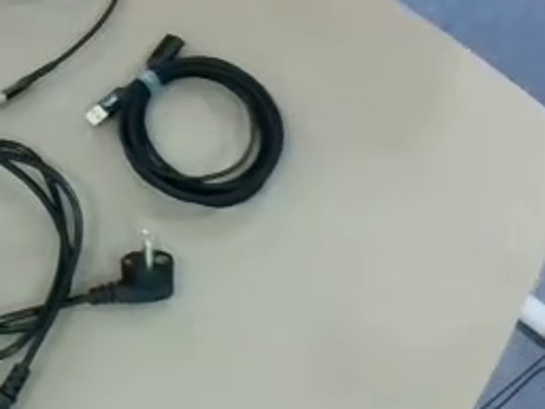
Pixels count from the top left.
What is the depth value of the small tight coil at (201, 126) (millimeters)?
Depth: 583 mm.
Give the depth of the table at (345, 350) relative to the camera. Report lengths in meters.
Somewhere near 0.560 m.
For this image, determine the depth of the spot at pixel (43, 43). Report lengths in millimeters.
Around 575 mm.
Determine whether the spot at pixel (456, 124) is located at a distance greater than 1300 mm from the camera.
nope
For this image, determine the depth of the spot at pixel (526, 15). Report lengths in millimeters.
Estimated at 1817 mm.
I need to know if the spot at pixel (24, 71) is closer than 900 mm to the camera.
yep
